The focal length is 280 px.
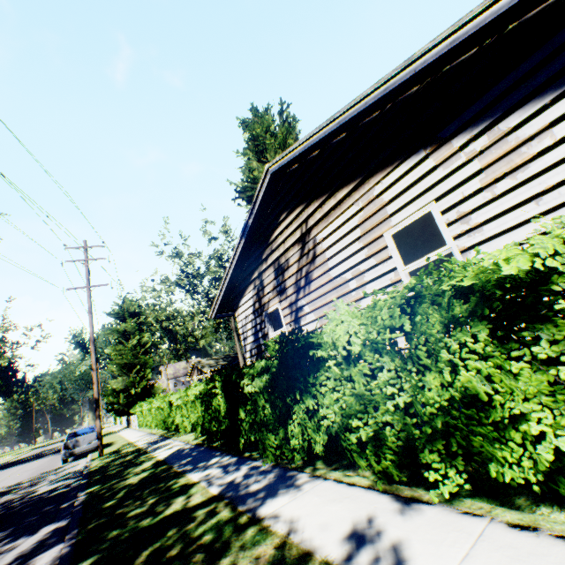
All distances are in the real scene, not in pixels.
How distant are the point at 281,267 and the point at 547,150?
5.91 metres

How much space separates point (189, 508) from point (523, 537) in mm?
4328

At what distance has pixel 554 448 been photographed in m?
2.33

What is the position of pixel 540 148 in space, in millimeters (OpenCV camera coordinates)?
(3151, -1632, 3447)

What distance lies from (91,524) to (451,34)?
9.35 metres

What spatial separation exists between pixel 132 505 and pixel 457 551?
18.5 ft

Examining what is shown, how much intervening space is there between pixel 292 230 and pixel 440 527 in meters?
6.37

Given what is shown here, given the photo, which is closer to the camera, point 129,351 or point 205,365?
point 129,351

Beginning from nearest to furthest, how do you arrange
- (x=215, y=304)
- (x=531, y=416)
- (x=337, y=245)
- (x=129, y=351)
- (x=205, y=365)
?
(x=531, y=416)
(x=337, y=245)
(x=215, y=304)
(x=129, y=351)
(x=205, y=365)

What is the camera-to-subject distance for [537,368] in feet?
7.55

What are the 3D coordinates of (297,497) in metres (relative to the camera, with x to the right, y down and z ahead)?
(0.21, 2.88, 3.79)

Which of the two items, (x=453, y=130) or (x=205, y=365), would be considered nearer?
(x=453, y=130)

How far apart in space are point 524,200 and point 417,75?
2.38m

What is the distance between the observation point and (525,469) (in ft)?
7.19

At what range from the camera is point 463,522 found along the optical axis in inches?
96.9

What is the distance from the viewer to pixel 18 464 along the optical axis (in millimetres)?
24406

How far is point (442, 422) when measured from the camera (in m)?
2.96

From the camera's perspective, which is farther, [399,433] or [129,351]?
[129,351]

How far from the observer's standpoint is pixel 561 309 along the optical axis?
2.14 meters

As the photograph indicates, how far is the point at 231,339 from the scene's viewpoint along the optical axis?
2630 inches

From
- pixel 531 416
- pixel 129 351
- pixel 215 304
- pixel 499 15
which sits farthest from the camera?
pixel 129 351

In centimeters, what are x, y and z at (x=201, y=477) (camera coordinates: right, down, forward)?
(-168, 405, 588)

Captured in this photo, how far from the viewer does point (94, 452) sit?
16.3 metres
